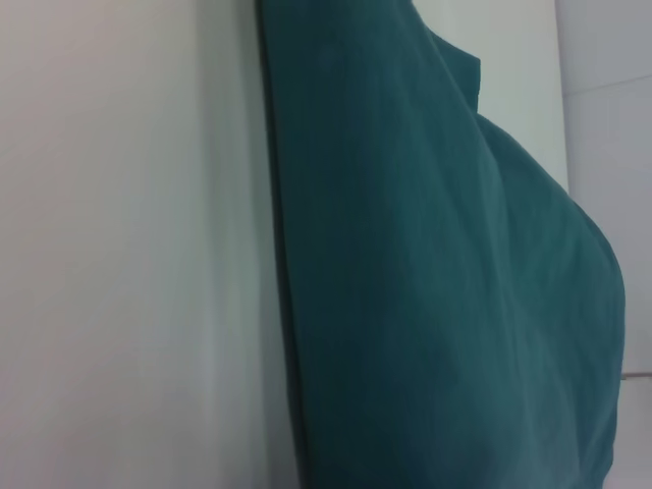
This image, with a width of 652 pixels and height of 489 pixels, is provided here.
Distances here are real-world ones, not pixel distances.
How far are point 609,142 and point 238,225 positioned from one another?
72.3 centimetres

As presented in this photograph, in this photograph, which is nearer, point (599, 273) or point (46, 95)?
point (46, 95)

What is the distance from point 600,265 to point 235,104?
22.8 cm

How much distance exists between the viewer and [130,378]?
5.30 inches

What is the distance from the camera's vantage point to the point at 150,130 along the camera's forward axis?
0.149m

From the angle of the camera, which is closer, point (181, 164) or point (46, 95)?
point (46, 95)

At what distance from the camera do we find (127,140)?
14.2 cm

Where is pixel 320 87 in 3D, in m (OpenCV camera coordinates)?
(0.000, -0.044, 0.168)

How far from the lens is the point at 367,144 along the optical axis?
0.165 metres

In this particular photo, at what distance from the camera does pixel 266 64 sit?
0.635 feet

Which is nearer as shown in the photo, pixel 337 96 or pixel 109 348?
pixel 109 348

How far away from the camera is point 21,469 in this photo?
112 mm

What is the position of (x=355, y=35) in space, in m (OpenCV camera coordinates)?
(0.010, -0.057, 0.165)

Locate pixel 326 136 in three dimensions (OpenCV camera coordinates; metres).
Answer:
(0.002, -0.031, 0.168)

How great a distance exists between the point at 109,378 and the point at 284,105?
8.8 centimetres

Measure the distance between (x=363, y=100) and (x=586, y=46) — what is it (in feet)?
2.551

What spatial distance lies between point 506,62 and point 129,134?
1.514 feet

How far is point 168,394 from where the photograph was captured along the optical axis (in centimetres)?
14.4

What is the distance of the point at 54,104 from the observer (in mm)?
126

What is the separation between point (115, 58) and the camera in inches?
5.60

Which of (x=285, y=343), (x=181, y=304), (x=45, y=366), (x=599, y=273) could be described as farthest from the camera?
(x=599, y=273)

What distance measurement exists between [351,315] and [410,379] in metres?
0.023

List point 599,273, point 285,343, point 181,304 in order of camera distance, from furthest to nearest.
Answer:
point 599,273
point 285,343
point 181,304
